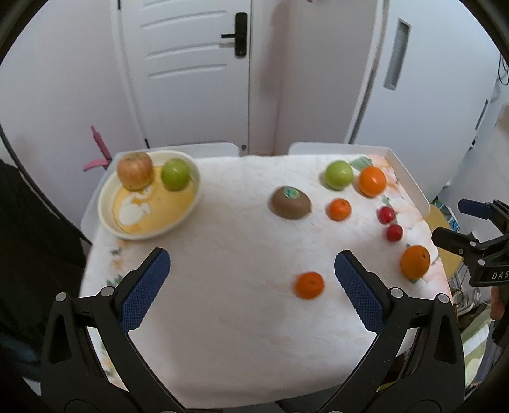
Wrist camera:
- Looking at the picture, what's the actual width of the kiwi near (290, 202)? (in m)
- 0.066 metres
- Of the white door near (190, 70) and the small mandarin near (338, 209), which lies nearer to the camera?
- the small mandarin
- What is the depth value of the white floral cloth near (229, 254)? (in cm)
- 25.9 centimetres
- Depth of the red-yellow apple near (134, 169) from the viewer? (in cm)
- 28.0 centimetres
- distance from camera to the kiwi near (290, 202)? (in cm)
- 28.3 centimetres
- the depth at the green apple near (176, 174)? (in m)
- 0.298 metres
